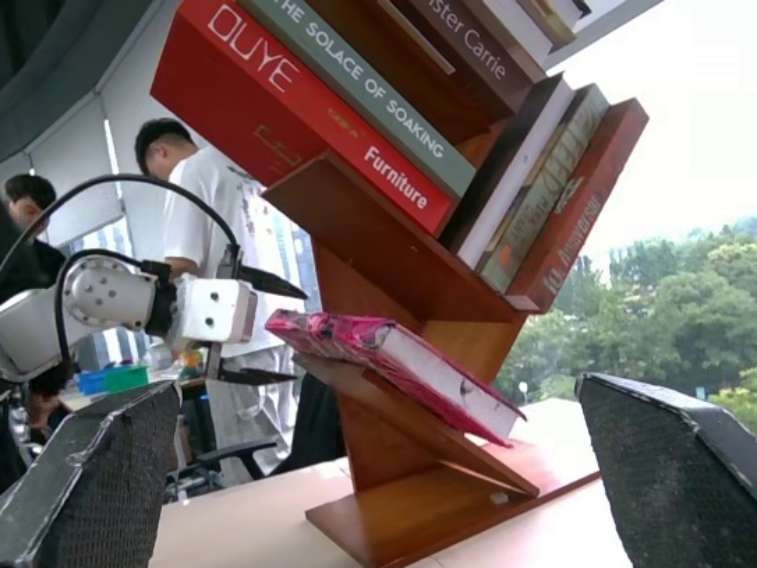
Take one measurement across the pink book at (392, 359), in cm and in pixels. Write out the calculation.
Real size ≈ 19.3 cm
Opposite edges: (300, 314), (516, 420)
Size in the image = sqrt((516 - 300)^2 + (420 - 314)^2) = 241 px
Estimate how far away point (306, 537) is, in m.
0.539
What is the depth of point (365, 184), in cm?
42.4
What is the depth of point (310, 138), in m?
0.415
